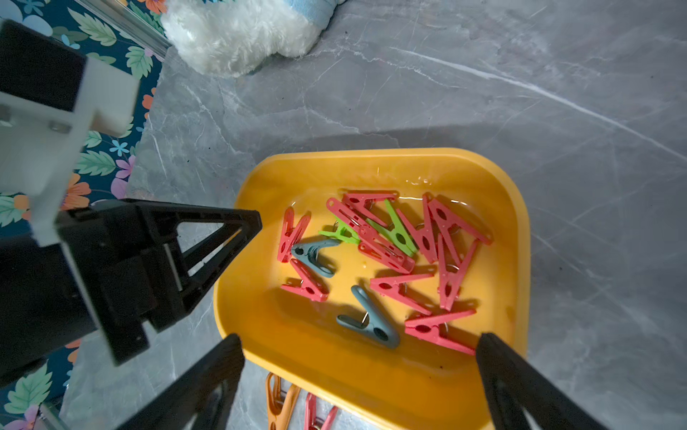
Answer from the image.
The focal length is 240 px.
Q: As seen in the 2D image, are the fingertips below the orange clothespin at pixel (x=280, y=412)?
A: No.
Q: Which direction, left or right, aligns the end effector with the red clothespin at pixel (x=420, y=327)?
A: Right.
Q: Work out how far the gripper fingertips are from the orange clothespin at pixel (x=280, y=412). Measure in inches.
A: About 7.9 in.
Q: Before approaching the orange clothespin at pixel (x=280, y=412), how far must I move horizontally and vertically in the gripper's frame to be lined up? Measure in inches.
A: Left 2.8 in, down 7.0 in.
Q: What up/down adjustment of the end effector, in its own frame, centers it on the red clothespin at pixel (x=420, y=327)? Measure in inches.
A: Down 3.0 in.
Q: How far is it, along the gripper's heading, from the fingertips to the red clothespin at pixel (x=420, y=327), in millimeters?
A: About 70 mm.
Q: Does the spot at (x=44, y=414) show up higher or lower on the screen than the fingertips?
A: Lower.
